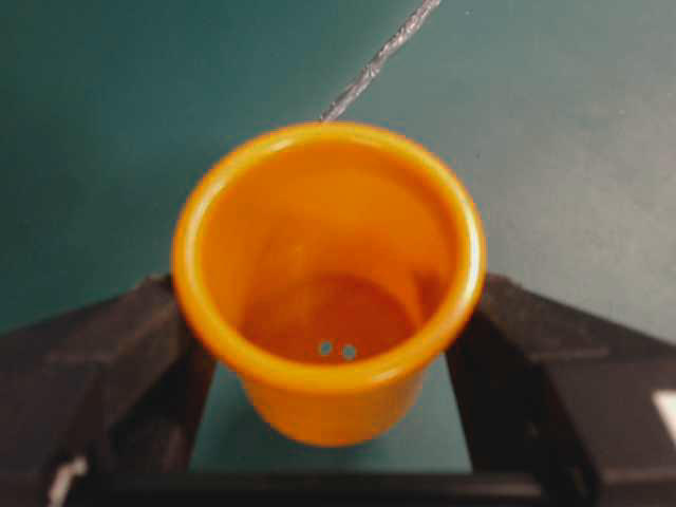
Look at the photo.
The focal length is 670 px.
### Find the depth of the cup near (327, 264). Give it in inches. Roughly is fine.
6 inches

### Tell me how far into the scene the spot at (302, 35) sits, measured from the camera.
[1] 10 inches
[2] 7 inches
1

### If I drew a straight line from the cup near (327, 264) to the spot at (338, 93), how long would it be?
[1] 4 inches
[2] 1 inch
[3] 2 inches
1

